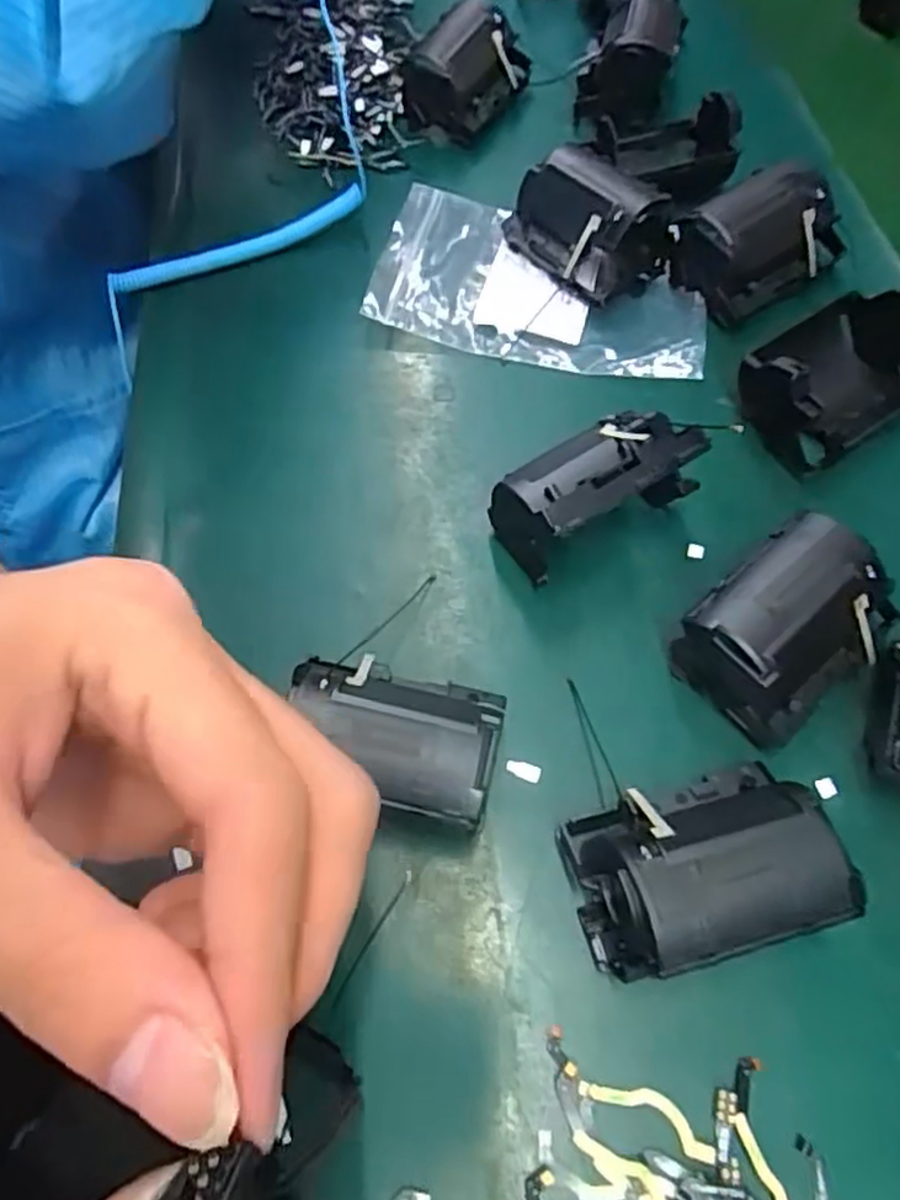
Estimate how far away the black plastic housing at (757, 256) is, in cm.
35.2
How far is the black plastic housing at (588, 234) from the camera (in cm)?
36.2
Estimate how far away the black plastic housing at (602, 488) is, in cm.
28.8
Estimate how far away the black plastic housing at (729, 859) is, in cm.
22.6
